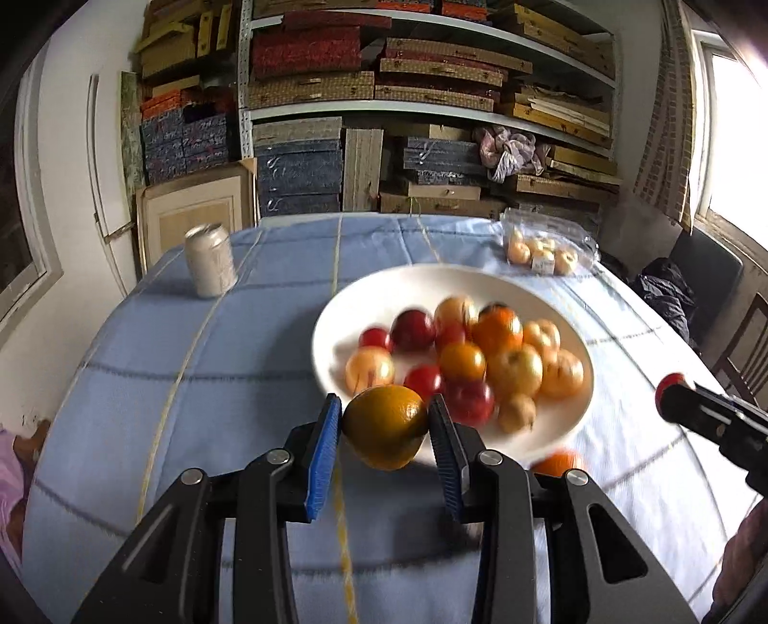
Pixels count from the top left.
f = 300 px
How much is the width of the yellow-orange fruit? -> 1.3 inches
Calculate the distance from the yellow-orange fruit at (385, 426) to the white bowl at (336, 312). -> 7.1 inches
